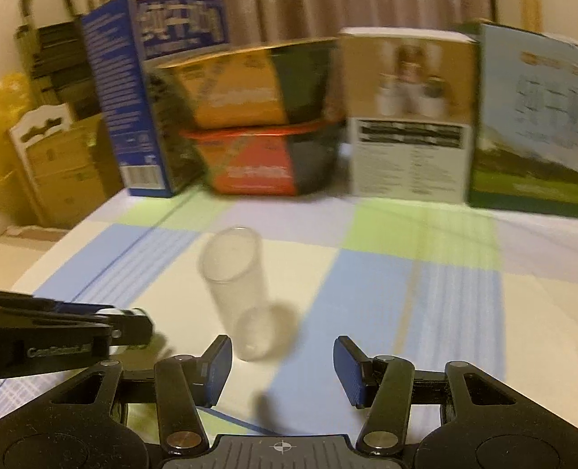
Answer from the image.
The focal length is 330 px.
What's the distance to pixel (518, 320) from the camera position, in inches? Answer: About 7.9 inches from the camera.
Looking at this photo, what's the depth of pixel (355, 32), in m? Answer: Around 0.284 meters.
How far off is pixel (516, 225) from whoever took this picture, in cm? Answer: Looks like 29.5 centimeters.
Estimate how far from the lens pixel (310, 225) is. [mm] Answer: It's roughly 336 millimeters from the lens.
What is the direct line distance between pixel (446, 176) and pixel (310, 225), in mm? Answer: Best guess: 157 millimeters.
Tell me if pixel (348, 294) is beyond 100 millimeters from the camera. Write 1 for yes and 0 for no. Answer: 1
